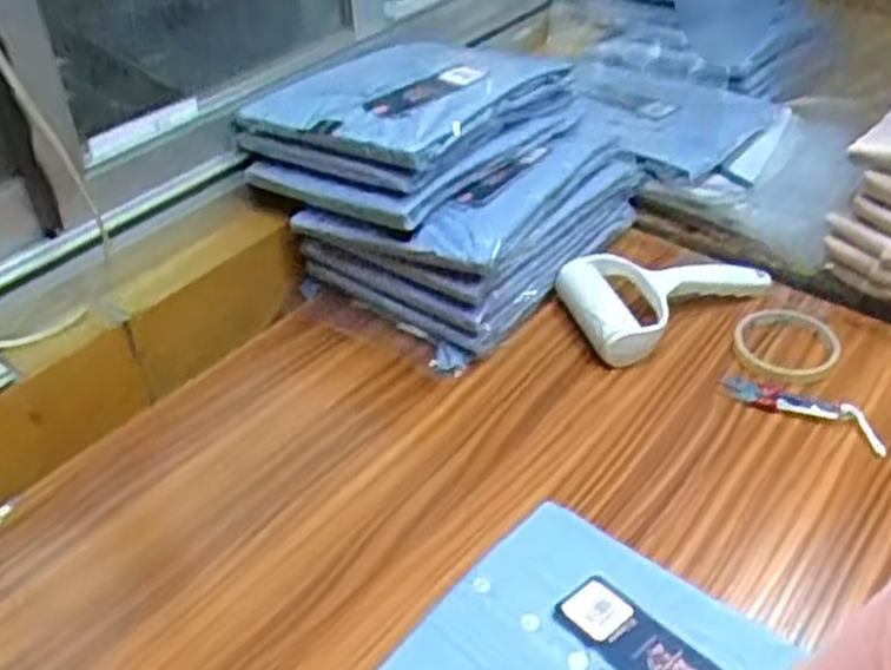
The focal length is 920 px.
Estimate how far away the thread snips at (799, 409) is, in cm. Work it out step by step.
Endpoints: (721, 382), (888, 449)
True size ≈ 14.5 cm
Size in pixels = √((888 − 721)² + (449 − 382)²) = 180 px
Depth = focal length × true size ÷ size in pixels = 920 × 14.5 ÷ 180 = 74.1 cm
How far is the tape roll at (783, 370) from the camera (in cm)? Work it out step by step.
Endpoints: (734, 330), (840, 357)
True size ≈ 9.6 cm
Size in pixels = √((840 − 734)² + (357 − 330)²) = 109 px
Depth = focal length × true size ÷ size in pixels = 920 × 9.6 ÷ 109 = 81.0 cm
